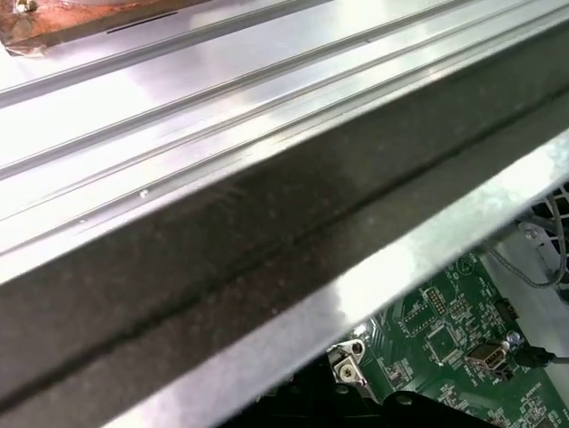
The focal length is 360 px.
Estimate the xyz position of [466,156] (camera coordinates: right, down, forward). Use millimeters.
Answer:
(21, -6, 41)

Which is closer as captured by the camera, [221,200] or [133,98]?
[221,200]

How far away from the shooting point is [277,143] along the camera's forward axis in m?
0.222

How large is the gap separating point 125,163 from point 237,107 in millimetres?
73

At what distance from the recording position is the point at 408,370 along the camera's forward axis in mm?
189

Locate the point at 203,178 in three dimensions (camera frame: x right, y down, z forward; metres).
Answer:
(-0.047, -0.020, 0.207)

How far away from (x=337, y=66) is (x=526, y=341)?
0.683 ft

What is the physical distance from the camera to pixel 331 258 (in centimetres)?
3.4

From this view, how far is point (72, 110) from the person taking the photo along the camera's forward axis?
0.640ft

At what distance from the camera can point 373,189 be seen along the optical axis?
0.117ft

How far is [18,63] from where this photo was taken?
0.193 m

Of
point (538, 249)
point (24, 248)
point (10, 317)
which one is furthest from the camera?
point (538, 249)

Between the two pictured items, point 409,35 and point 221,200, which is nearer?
point 221,200

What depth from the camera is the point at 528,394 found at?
20.3cm

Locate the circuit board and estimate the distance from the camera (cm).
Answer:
(448, 341), 19.8 cm

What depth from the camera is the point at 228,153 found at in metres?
0.213

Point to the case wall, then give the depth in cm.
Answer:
(223, 260), 3.1 cm

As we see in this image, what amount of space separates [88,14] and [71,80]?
0.130ft

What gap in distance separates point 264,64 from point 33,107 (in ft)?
0.435
